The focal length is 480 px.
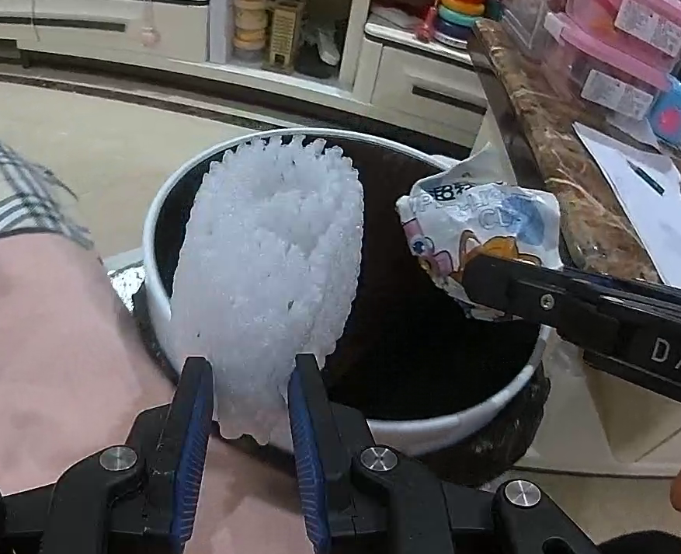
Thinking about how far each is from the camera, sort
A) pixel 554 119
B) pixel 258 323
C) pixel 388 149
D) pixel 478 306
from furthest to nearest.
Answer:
pixel 554 119 → pixel 388 149 → pixel 478 306 → pixel 258 323

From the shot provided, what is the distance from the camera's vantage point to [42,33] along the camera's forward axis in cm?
111.6

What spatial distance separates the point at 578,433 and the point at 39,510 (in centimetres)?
76.4

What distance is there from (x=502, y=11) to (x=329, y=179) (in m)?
0.87

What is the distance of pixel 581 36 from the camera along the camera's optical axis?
0.51 metres

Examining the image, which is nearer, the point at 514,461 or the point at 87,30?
the point at 514,461

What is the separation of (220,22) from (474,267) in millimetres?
1180

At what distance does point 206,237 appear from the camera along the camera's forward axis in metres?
0.11

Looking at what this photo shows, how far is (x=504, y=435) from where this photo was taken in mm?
186

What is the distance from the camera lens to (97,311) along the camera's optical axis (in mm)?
195

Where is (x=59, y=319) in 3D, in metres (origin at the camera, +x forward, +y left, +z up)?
(0.188, 0.124, -0.021)

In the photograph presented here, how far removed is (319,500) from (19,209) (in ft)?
0.80

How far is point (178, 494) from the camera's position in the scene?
0.234ft

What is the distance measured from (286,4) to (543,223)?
1190 mm

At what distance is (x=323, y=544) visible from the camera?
0.229 ft

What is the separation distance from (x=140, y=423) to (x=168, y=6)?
1.27m

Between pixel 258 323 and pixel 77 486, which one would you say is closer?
pixel 77 486

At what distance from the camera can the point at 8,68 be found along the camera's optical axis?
47.21 inches

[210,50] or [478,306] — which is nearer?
[478,306]

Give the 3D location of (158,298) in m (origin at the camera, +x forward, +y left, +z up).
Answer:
(0.172, 0.068, -0.009)

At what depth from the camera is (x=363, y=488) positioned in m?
0.08

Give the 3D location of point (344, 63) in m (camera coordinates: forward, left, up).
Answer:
(1.183, -0.027, 0.560)

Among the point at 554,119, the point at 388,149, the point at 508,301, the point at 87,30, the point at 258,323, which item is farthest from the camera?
the point at 87,30
